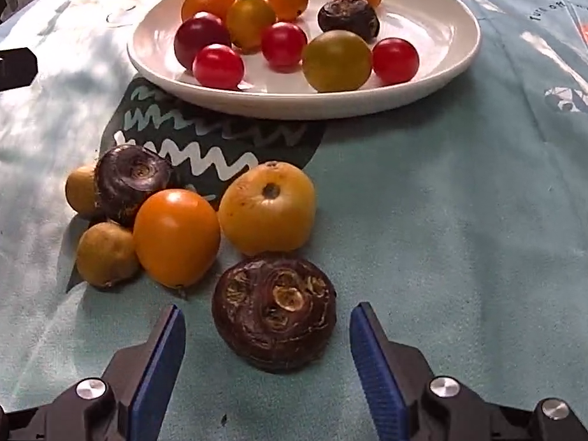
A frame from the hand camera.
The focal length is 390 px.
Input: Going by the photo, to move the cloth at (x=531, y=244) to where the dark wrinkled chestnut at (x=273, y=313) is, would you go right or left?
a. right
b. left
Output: b
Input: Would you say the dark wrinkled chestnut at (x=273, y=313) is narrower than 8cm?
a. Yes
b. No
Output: a
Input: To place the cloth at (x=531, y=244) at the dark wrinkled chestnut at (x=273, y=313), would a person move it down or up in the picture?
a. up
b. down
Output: b
